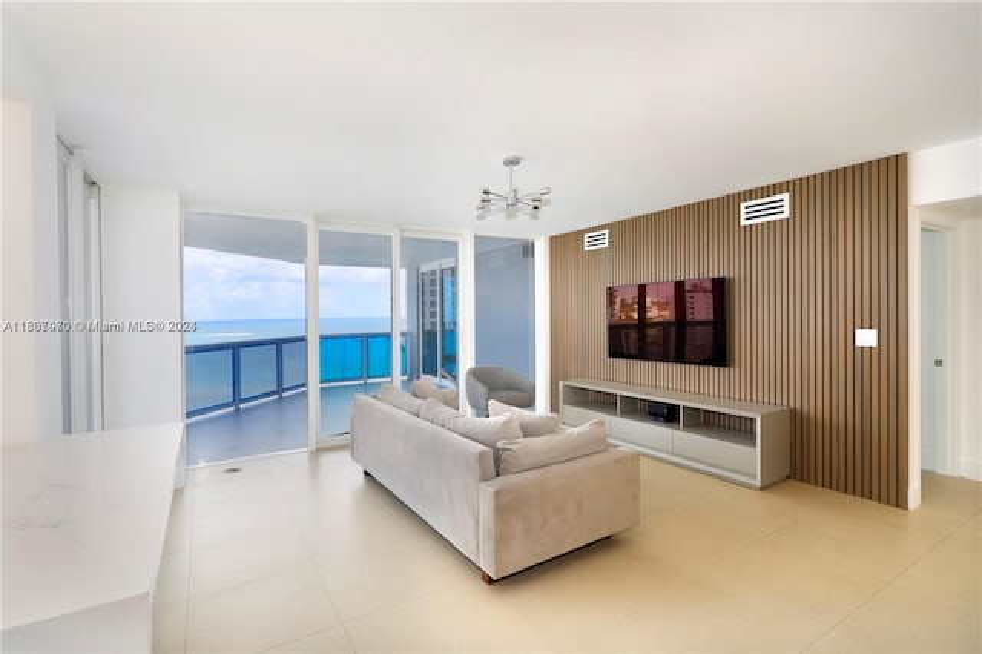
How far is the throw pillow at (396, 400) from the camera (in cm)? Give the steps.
Edge pixels: (379, 389), (420, 409)
Physical size ~ 38.0 cm
Size in pixels = sqrt((420 - 379)**2 + (409 - 389)**2) = 46 px
Focal length ~ 480 px
Depth = focal length * physical size / size in pixels = 480 * 38.0 / 46 = 396.5 cm
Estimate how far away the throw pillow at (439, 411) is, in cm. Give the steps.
Edge pixels: (422, 401), (459, 418)
Physical size ~ 27.8 cm
Size in pixels = sqrt((459 - 422)**2 + (418 - 401)**2) = 41 px
Depth = focal length * physical size / size in pixels = 480 * 27.8 / 41 = 325.5 cm
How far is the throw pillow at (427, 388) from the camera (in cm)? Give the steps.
Edge pixels: (410, 389), (440, 389)
Physical size ~ 27.0 cm
Size in pixels = 440 - 410 = 30 px
Depth = focal length * physical size / size in pixels = 480 * 27.0 / 30 = 432.0 cm
